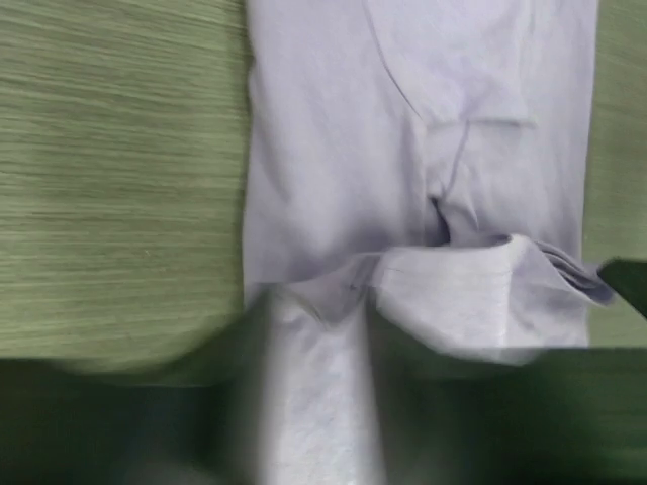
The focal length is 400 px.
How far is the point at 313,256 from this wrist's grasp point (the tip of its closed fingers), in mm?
40

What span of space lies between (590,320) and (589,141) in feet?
0.430

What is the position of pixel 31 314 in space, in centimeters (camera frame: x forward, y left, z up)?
(15.8, 11.8, -2.8)

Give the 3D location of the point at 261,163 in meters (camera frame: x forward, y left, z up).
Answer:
(0.184, 0.029, 0.038)

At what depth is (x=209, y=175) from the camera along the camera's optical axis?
18.1 cm

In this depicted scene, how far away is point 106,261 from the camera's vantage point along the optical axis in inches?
6.58

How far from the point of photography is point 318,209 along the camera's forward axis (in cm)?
18.7

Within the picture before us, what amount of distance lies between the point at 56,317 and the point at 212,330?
0.209 ft

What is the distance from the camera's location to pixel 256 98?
7.09 inches

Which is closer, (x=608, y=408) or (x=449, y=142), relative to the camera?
(x=608, y=408)

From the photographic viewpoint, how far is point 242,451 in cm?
7.2

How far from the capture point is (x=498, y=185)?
0.805 ft

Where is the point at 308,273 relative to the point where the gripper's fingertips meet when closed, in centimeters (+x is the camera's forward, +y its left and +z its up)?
(3.8, 0.4, 0.5)

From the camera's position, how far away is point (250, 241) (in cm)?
18.7

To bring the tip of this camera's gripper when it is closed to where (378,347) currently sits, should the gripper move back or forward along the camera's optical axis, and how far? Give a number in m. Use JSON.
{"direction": "back", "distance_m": 0.063}

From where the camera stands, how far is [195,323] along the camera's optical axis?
18.3cm

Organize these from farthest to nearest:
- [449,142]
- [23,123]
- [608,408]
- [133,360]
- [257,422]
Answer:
[449,142] > [133,360] > [23,123] > [257,422] > [608,408]

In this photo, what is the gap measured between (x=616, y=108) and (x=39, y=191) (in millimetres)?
362

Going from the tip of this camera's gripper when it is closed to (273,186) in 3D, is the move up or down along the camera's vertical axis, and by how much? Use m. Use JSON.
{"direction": "up", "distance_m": 0.045}

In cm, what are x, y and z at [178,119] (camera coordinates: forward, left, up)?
(17.4, 6.4, 5.5)

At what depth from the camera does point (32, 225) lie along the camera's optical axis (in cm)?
15.6

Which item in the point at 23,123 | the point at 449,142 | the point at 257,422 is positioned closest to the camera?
the point at 257,422

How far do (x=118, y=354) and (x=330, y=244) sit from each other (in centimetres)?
10.5

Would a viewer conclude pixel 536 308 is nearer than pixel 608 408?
No

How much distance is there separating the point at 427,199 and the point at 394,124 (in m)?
0.044

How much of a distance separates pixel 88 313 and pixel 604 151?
1.116ft

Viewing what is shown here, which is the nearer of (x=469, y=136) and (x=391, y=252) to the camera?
(x=391, y=252)
